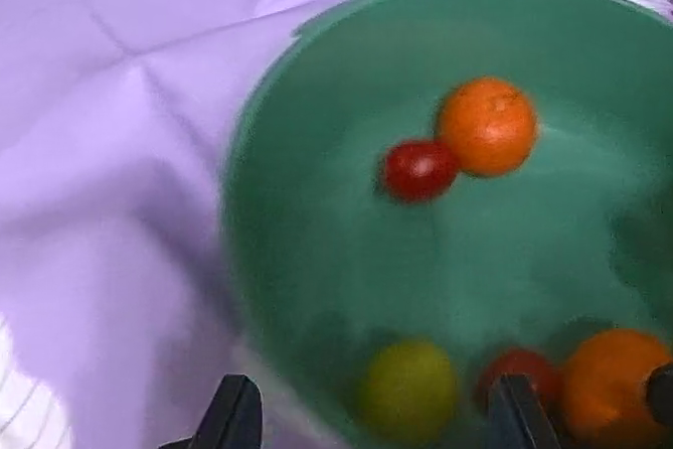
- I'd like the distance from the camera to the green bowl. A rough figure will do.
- 0.26 m
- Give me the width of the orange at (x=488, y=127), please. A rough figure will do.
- 0.04 m
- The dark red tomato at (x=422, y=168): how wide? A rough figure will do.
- 0.03 m
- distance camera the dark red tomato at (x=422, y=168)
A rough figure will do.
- 0.26 m
